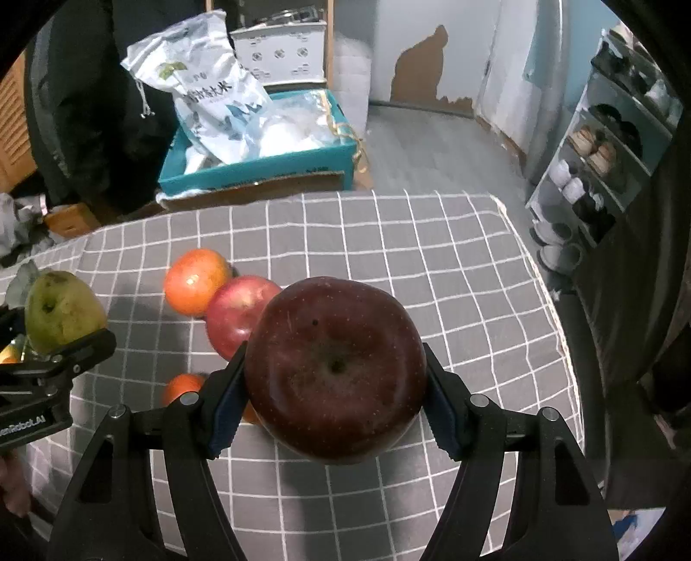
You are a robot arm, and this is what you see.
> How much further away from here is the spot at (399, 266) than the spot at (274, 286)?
about 6.5 cm
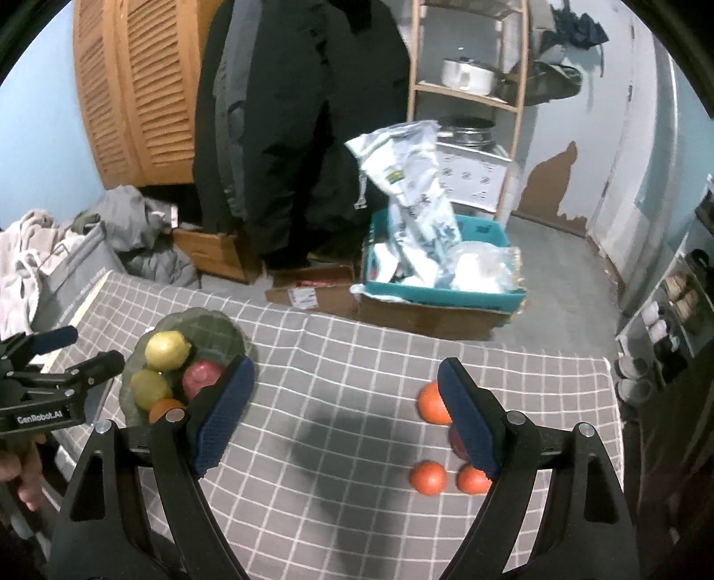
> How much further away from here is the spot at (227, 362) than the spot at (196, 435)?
about 33.3 cm
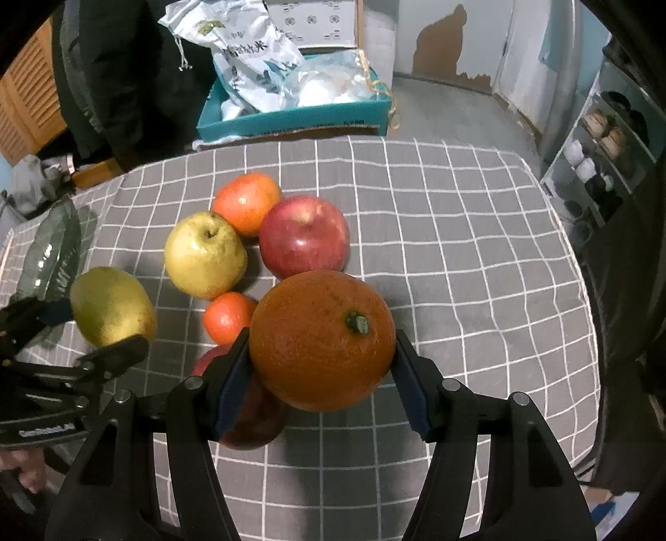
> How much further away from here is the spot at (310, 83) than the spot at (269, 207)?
about 17.8 cm
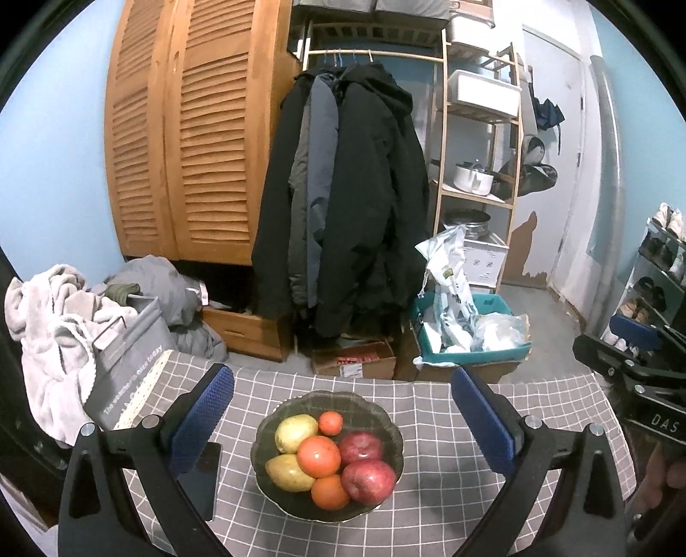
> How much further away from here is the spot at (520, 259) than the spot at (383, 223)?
about 97.2 cm
